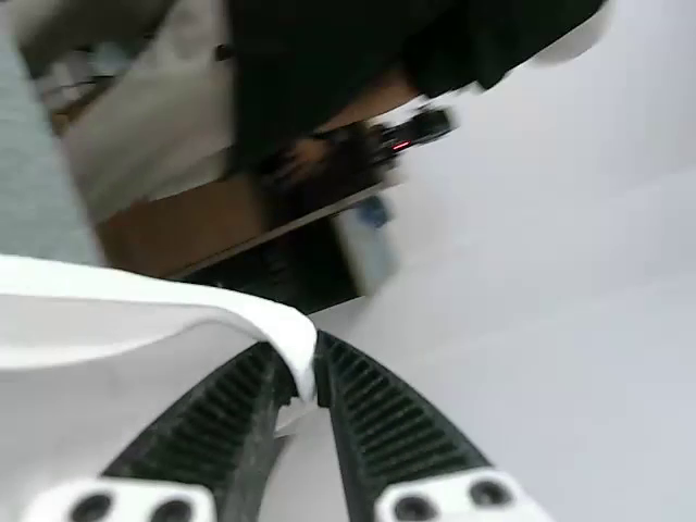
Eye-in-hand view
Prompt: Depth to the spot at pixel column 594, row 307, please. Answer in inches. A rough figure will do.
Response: 45 in

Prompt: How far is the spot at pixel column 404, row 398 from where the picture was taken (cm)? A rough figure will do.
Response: 10 cm

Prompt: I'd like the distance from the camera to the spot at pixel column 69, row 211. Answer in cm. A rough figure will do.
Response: 54 cm

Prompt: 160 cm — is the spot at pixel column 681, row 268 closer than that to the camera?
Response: yes

